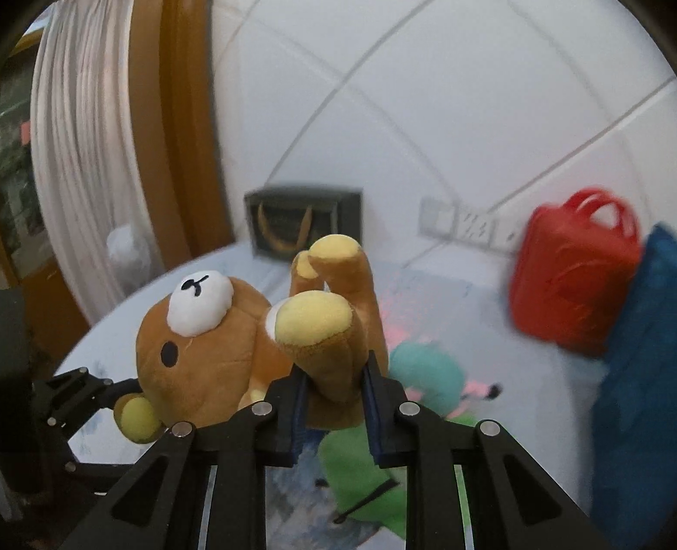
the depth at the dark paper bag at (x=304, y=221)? approx. 56.2 centimetres
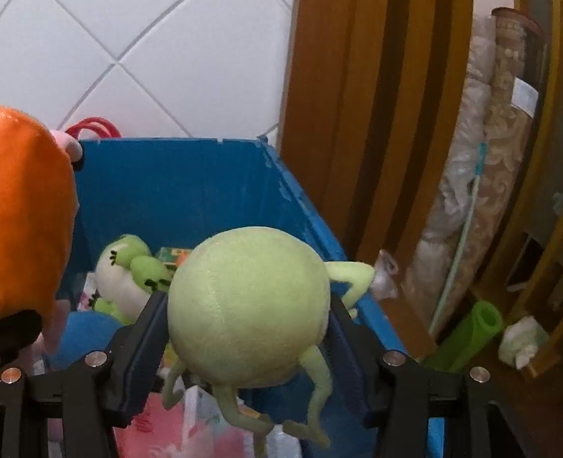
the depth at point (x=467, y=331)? approx. 92.8 centimetres
